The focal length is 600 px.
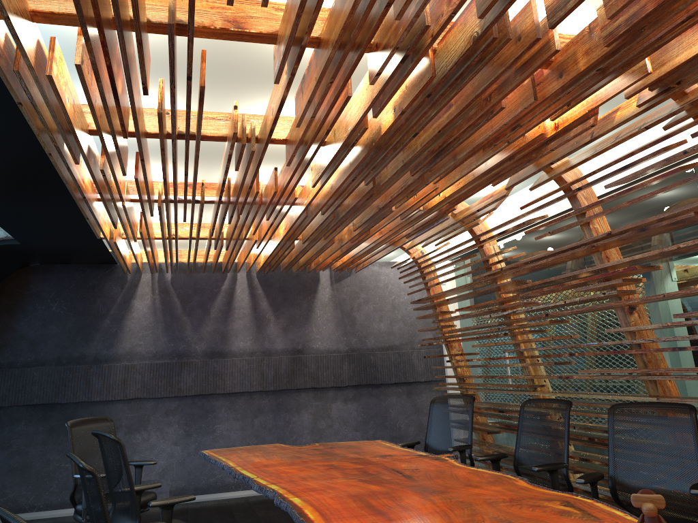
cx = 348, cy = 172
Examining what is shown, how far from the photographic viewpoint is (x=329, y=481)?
13.4 ft

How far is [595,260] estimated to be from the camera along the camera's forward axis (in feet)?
15.2

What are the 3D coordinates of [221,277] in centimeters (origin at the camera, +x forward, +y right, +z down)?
(862, -184, 152)

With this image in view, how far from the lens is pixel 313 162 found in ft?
15.3

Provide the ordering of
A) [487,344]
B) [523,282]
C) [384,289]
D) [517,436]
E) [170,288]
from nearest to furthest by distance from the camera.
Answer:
[517,436] < [523,282] < [487,344] < [170,288] < [384,289]

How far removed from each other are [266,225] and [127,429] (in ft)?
12.4

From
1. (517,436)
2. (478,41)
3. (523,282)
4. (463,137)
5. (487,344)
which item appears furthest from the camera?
(487,344)

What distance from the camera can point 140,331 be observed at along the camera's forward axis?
8.12m

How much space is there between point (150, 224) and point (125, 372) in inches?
117

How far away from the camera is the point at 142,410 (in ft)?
25.7

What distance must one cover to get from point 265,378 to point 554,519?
603cm

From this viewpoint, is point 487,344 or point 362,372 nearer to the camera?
point 487,344

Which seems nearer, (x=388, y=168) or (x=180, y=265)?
(x=388, y=168)

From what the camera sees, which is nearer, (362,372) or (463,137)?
(463,137)

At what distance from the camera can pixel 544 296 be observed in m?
7.12

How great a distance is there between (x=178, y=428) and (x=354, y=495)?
5067mm

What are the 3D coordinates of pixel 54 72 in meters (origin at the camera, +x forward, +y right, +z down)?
(2.84, -1.40, -0.47)

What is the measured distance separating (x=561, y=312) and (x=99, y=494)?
3.66 metres

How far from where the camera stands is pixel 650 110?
525 centimetres

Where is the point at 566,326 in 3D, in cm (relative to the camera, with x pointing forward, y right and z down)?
(668, 243, 173)

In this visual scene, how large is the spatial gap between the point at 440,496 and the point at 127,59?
9.55 feet

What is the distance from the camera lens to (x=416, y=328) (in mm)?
9135

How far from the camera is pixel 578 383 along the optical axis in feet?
21.2
